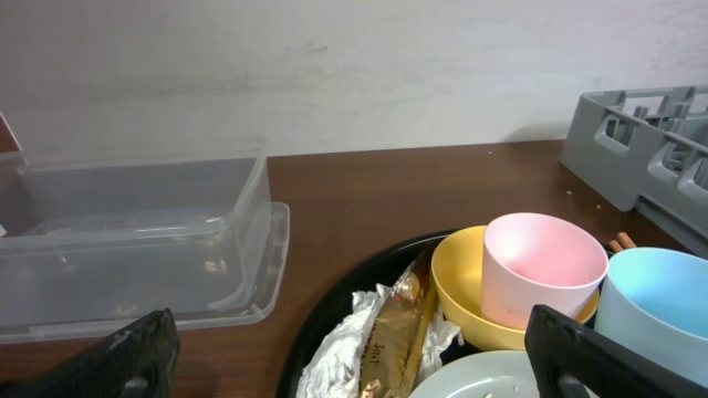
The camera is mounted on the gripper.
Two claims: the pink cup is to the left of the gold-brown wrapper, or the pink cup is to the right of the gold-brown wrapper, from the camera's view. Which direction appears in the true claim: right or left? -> right
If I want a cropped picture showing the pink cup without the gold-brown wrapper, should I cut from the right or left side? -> left
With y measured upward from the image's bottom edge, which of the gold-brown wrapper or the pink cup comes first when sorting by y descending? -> the pink cup
